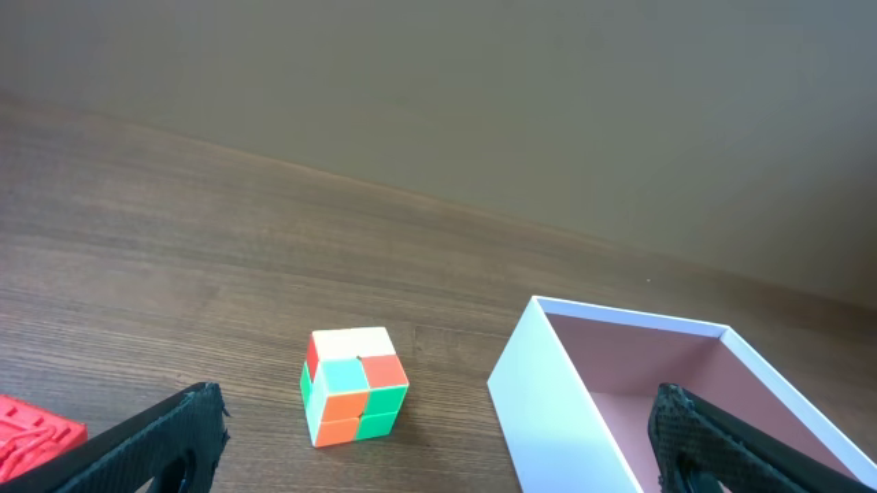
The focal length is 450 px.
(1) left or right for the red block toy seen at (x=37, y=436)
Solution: left
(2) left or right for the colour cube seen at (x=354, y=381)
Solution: left
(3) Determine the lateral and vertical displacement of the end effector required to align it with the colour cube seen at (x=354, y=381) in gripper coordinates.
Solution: 1.9 inches to the left / 4.2 inches down
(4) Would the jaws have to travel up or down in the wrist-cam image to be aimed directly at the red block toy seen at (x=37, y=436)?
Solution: down
